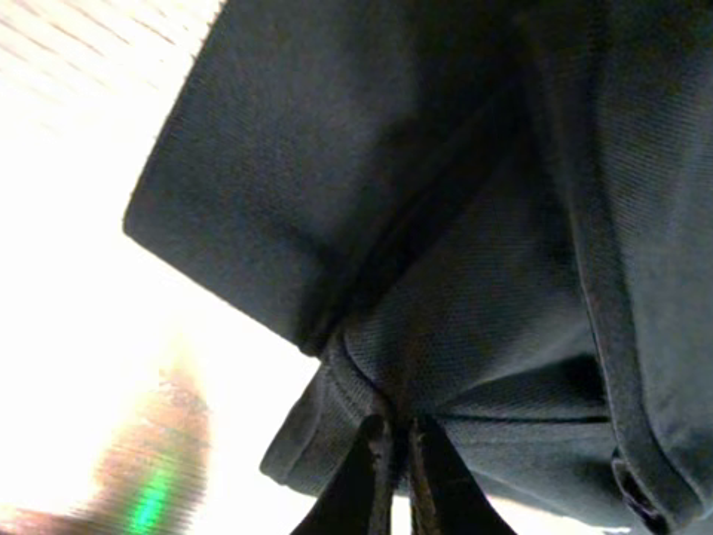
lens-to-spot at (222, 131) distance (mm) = 130
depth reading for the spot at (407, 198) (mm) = 136
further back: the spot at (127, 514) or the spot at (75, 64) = spot at (127, 514)
